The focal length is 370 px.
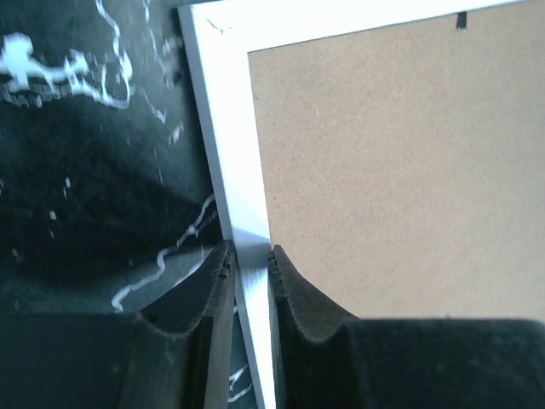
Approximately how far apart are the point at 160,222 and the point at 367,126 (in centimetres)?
9.6

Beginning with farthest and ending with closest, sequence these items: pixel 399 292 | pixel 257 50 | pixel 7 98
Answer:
pixel 399 292, pixel 257 50, pixel 7 98

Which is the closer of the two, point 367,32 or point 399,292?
point 367,32

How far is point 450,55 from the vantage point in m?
0.17

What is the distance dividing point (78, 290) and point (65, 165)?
48mm

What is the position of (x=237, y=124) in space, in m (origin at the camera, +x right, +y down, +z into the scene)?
(-0.013, -0.029, 0.133)

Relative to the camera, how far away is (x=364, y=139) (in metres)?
0.16

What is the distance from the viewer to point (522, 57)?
0.645 feet

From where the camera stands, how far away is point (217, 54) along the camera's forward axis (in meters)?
0.12

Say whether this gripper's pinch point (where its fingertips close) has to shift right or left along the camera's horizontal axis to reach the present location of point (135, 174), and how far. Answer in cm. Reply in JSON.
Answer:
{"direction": "left", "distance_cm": 3.9}

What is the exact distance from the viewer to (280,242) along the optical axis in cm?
16.2

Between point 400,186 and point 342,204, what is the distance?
3.8cm

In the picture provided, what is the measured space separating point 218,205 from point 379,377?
0.396 ft

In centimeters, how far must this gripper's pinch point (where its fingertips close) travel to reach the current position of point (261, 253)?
0.9

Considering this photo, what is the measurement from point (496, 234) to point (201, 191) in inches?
8.26

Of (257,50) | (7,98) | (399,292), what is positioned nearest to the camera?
(7,98)

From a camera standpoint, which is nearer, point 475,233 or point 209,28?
point 209,28

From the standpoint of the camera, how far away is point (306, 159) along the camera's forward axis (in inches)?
5.99

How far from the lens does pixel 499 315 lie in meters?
0.29

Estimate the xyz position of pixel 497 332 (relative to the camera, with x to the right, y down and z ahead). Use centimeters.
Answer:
(2.1, 1.2, 3.4)

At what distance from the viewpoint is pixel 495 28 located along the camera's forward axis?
179 mm

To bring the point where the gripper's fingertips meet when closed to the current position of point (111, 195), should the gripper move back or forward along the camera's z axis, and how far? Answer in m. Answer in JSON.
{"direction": "back", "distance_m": 0.023}

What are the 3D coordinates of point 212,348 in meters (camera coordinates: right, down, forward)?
(-0.011, 0.026, 0.066)

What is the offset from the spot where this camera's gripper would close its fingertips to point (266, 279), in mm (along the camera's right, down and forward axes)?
(6, 15, 16)

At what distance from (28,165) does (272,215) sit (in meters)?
0.09

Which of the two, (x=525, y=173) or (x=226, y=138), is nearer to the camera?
(x=226, y=138)

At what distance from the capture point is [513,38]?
0.615ft
